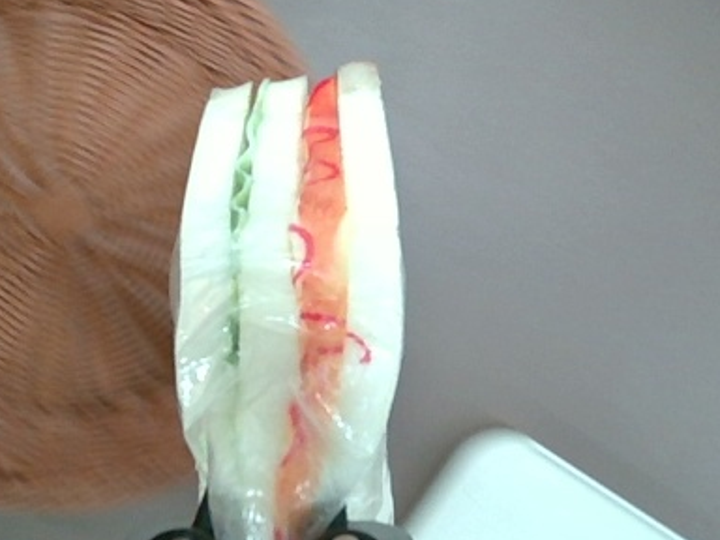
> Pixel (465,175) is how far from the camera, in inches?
Roughly 16.4in.
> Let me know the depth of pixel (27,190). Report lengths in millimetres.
I'd estimate 376mm.
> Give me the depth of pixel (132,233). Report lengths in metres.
Maybe 0.384m.
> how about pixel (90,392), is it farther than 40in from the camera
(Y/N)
N
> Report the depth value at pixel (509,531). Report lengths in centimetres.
I'd say 44.8cm.
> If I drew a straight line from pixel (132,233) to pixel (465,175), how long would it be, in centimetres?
Best guess: 18.7cm.
